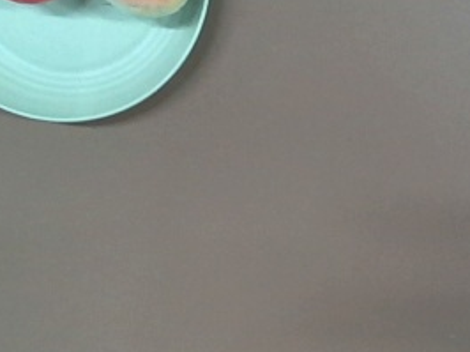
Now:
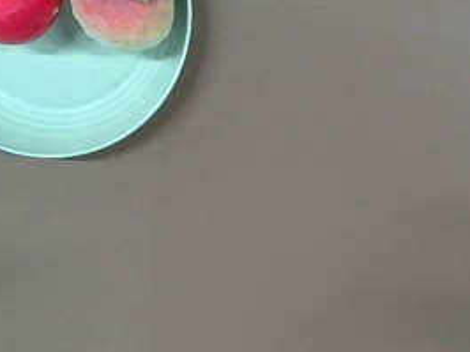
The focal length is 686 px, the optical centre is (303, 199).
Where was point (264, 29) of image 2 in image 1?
[279, 3]
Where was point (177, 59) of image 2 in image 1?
[192, 28]
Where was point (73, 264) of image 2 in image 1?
[72, 231]
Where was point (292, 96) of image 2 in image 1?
[303, 72]
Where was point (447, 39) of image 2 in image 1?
[458, 25]
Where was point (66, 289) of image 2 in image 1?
[63, 256]
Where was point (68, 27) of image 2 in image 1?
out of view
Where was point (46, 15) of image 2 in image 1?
out of view
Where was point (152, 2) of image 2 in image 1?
out of view
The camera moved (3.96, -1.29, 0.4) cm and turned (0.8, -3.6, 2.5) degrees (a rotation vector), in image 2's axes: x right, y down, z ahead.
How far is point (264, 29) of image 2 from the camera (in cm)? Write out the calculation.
Same point in image 1: (279, 3)
Lens distortion: small
Corrected for the turn = (279, 3) rotated by (-0.8, 3.6, -2.5) degrees = (314, 14)
Parallax in x = 314 - 264 = 50 px
Pixels from centre = 314 - 303 = 11 px
Depth = (focal length × move right - pixels from centre × move ahead) / parallax = (686 × 3.96 - 11 × 0.4) / 50 = (2716.56 - 4.4) / 50 = 2712.16 / 50 = 54.2 cm
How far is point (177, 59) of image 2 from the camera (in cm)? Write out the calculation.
Same point in image 1: (192, 28)
Lens distortion: small
Corrected for the turn = (192, 28) rotated by (-0.8, 3.6, -2.5) degrees = (229, 44)
Parallax in x = 229 - 177 = 52 px
Pixels from centre = 229 - 303 = -74 px
Depth = (focal length × move right - pixels from centre × move ahead) / parallax = (686 × 3.96 - (-74) × 0.4) / 52 = (2716.56 - (-29.6)) / 52 = 2746.16 / 52 = 52.8 cm
